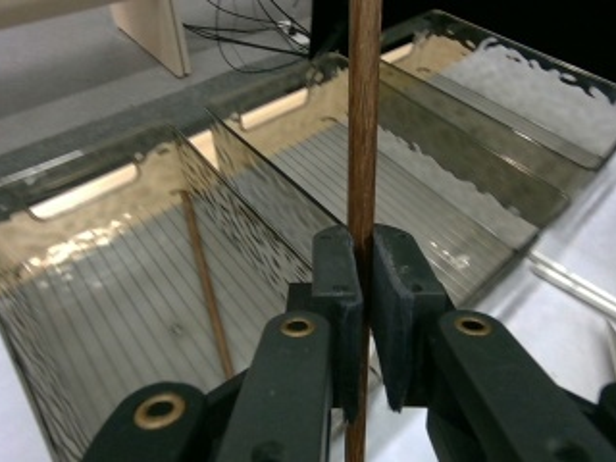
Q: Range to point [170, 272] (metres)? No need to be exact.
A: Roughly 0.33 metres
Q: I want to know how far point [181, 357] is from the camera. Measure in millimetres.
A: Roughly 290 millimetres
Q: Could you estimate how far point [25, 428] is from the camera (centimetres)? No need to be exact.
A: Roughly 26 centimetres
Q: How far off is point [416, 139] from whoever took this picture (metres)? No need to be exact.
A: Roughly 0.39 metres
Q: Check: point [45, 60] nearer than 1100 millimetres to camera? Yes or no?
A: No
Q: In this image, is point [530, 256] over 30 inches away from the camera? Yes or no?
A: No
